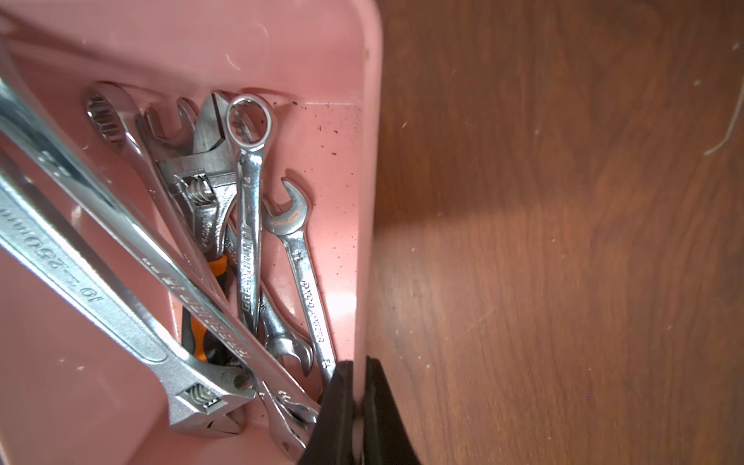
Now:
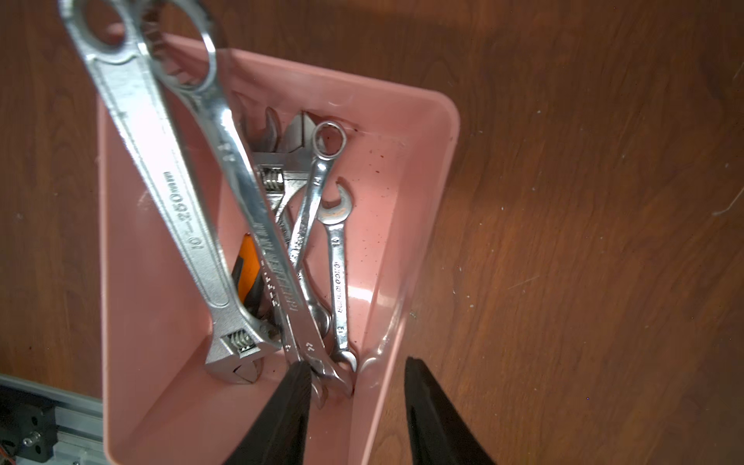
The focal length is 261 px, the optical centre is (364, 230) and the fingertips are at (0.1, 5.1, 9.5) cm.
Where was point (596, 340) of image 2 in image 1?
[604, 362]
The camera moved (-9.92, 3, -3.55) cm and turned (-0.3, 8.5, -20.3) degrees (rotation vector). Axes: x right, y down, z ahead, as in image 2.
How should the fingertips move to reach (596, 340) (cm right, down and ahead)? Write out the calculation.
Match in image 1: (604, 362)
Lens distortion: small
With the camera's turn undone = (604, 362) rotated by (0.3, -8.5, 20.3) degrees = (489, 408)
Parallax in x = 489 - 596 = -107 px
Pixels from centre = 489 - 364 = 125 px
Depth = (focal length * move right - pixels from centre * move ahead) / parallax = (261 * (-9.92) - 125 * (-3.55)) / (-107) = (-2589.12 - (-443.75)) / (-107) = -2145.37 / (-107) = 20.1 cm
Right of the camera ~ 18.0 cm
Down from the camera ~ 7.9 cm
From the fingertips = (right, down, depth) - fingertips = (18.0, 7.9, 20.1) - (0.1, 5.1, 9.5) = (17.9, 2.8, 10.6) cm
Between the fingers? no
